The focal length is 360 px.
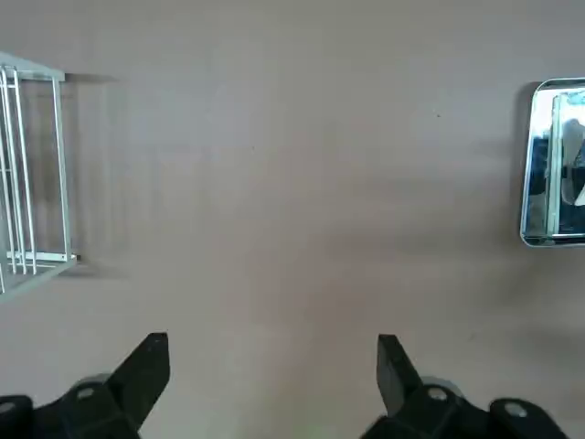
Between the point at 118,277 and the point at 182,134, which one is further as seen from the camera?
the point at 118,277

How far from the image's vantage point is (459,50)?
1.777ft

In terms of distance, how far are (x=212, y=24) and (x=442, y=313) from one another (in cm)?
61.2

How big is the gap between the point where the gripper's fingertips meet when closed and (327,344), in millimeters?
519

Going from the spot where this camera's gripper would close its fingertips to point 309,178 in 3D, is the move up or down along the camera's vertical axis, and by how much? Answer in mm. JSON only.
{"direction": "up", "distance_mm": 126}

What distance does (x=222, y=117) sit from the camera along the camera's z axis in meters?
0.565

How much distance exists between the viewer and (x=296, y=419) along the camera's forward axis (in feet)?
2.217

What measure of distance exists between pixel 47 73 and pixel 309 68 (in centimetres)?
39.4

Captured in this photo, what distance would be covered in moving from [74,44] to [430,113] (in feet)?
1.863

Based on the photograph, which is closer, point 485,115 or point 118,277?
point 485,115

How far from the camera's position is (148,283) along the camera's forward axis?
62.3 centimetres

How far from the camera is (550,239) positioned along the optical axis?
0.585m

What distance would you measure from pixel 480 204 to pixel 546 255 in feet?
0.499

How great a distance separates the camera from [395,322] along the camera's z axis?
0.633m

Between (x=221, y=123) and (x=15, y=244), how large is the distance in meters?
0.406

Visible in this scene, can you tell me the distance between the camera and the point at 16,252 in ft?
1.947

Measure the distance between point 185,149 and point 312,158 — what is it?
0.679 feet

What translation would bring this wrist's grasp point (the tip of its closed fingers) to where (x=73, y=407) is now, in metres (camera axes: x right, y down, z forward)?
(-0.048, -0.004, -0.066)

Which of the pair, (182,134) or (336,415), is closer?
(182,134)

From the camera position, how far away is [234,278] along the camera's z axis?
61.9cm

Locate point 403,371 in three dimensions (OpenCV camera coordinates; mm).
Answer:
(34, 45, 109)

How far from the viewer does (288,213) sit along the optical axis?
1.954 feet

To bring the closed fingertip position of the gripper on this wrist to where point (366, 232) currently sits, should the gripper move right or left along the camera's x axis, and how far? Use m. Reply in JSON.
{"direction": "right", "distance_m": 0.130}

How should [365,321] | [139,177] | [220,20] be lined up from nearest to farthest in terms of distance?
[220,20]
[139,177]
[365,321]

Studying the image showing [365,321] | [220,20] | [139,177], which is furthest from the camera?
[365,321]

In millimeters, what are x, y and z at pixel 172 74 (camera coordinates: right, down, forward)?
(-191, -235, 553)

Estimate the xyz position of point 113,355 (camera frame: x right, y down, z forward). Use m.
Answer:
(-0.334, 0.242, 0.652)
